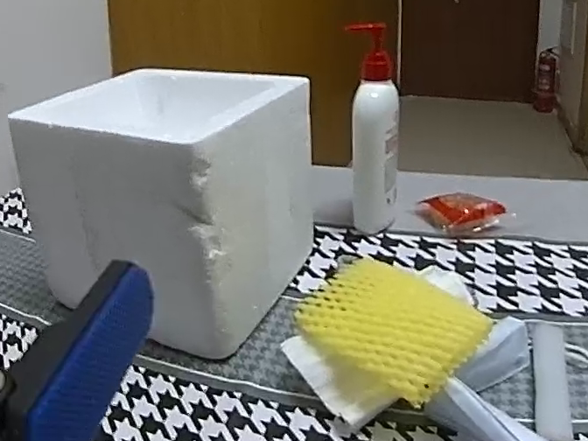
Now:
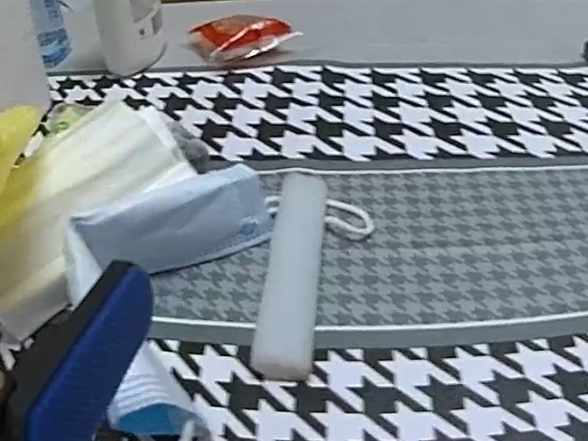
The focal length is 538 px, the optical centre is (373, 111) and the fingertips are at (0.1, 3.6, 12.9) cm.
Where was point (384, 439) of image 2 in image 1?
out of view
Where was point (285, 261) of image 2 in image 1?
[547, 381]
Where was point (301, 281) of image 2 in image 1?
[560, 393]
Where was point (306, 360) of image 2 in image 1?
[570, 439]
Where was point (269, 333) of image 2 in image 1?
[547, 423]
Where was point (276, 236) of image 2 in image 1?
[536, 365]
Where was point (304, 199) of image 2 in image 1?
[551, 342]
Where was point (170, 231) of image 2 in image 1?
[486, 364]
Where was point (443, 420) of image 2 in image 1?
out of view
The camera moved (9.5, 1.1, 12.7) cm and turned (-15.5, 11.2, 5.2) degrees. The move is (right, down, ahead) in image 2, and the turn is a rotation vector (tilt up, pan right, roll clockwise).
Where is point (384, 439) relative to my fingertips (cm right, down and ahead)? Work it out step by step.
Same point in image 1: out of view, so can't triangulate
Estimated depth ≈ 15.9 cm
Right of the camera ≈ 0.4 cm
Down from the camera ≈ 11.2 cm
From the fingertips = (right, down, depth) − fingertips = (0.4, 11.2, 15.9) − (0.1, 3.6, 12.9) = (0.3, 7.6, 3.0) cm
Would the fingertips close on that exact spot? no
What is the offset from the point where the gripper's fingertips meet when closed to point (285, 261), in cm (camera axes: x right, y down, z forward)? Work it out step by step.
Same point in image 1: (547, 381)
Lens distortion: too large to triangulate
Estimated depth ≈ 21.8 cm
Right of the camera ≈ -3.7 cm
Down from the camera ≈ 6.3 cm
From the fingertips = (right, down, depth) − fingertips = (-3.7, 6.3, 21.8) − (0.1, 3.6, 12.9) = (-3.8, 2.7, 8.9) cm
Would the fingertips close on that exact spot? no
